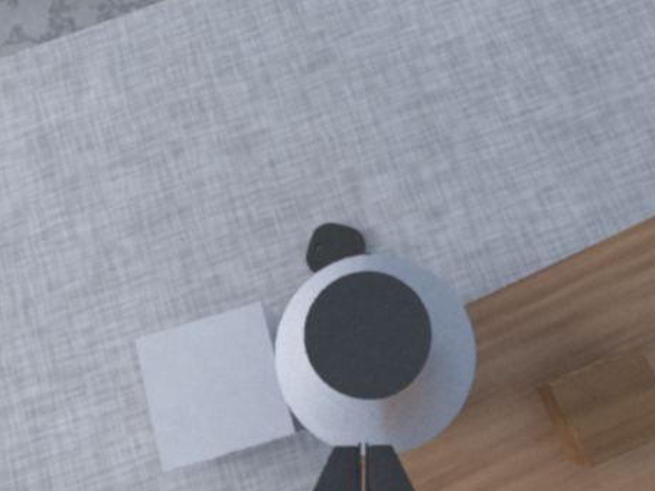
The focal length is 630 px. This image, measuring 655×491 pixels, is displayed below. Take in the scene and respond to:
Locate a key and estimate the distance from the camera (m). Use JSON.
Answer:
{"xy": [333, 246], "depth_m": 0.311}

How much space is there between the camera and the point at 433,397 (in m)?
0.17

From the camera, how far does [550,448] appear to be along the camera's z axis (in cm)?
28.0

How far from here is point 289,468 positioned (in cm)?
29.0

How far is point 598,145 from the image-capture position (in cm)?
31.3

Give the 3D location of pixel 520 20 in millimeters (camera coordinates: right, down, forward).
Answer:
(101, -118, 335)

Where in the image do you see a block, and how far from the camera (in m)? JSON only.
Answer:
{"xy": [608, 407], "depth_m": 0.254}

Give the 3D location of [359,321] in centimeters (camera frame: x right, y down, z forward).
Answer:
(0.8, 1.8, 14.7)

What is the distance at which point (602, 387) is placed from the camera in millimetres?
256

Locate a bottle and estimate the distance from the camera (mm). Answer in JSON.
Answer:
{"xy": [375, 353], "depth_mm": 145}

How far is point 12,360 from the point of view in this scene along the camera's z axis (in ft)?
1.04

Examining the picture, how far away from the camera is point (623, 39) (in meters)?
0.33

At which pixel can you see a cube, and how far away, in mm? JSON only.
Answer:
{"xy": [215, 386], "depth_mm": 250}

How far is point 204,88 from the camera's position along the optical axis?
34.4 cm
